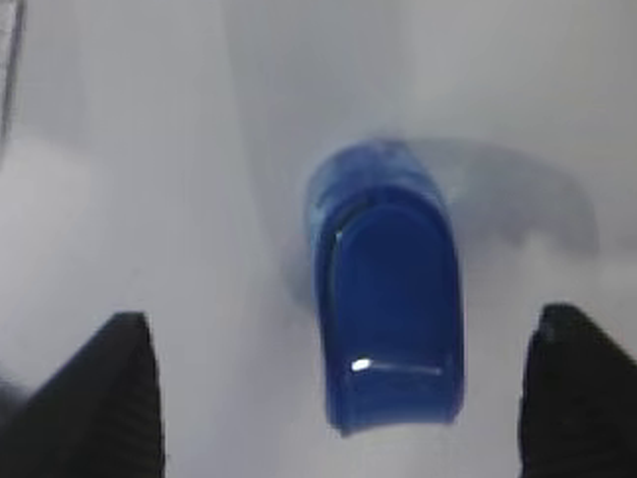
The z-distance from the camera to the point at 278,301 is 16.2 cm.
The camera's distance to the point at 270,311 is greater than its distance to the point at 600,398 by 6.7 cm.
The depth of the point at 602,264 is 16.2 cm.
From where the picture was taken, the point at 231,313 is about 16.2 cm away.
